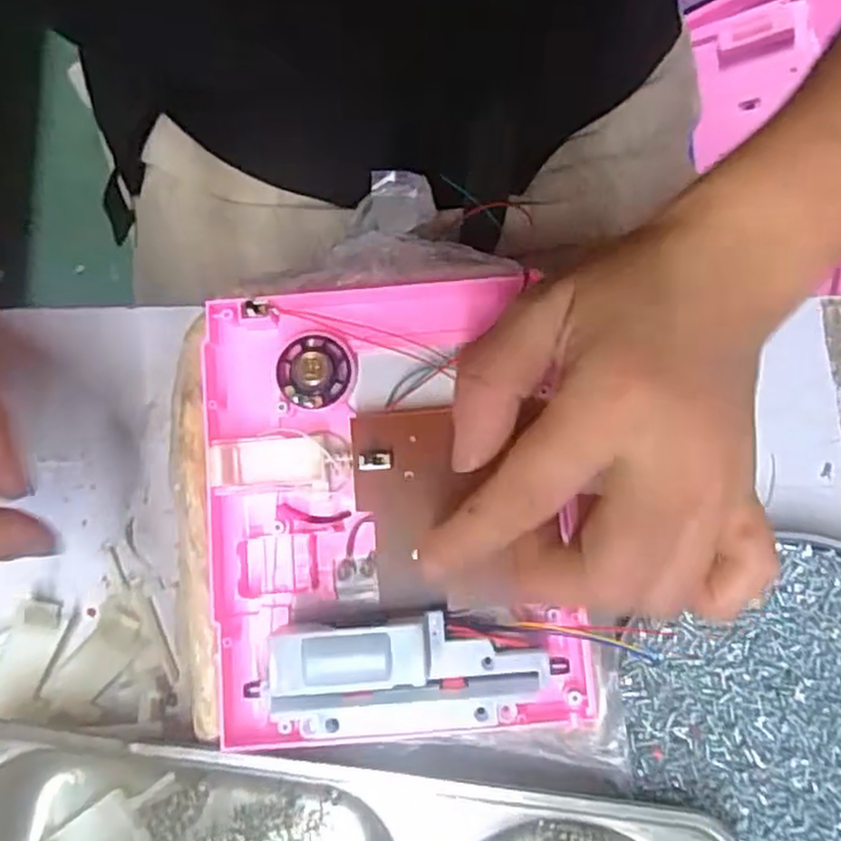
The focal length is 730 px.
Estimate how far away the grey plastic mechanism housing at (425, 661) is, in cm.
24.6
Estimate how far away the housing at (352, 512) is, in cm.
26.1
